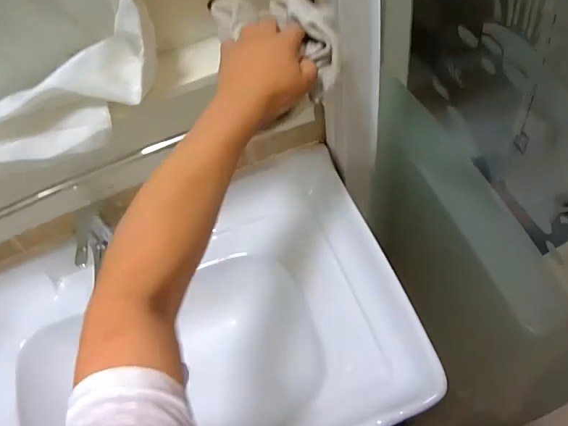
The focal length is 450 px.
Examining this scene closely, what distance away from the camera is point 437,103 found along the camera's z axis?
1.652 feet

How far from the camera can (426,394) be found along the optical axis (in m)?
0.556

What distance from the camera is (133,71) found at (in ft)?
1.504

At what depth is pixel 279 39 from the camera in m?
0.428

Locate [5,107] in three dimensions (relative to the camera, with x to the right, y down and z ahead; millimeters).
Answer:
(-301, -120, 406)

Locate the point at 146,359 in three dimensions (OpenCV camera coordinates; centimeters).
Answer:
(-9.3, 10.0, 28.1)

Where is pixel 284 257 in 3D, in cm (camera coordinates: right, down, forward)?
(0.1, 7.6, 75.0)

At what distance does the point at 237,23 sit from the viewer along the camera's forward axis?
1.498 feet

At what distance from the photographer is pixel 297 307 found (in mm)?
705

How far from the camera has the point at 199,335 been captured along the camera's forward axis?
0.778 meters

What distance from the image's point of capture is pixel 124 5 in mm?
373

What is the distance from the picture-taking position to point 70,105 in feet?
1.440
